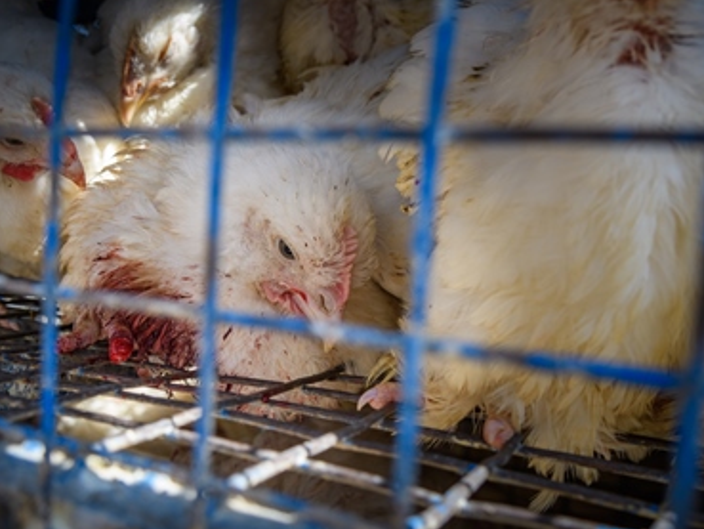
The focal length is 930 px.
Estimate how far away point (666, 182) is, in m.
0.296
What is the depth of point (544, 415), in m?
0.342
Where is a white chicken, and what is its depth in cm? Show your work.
Pixel: (258, 253)
Edges: (63, 264), (372, 241)
Size in pixels = √((372 - 63)² + (264 - 241)²) = 310 px
Physical size ≈ 14.0 cm
Distance = focal length · physical size / size in pixels = 930 · 14.0 / 310 = 42.0 cm
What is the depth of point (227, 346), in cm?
42.0
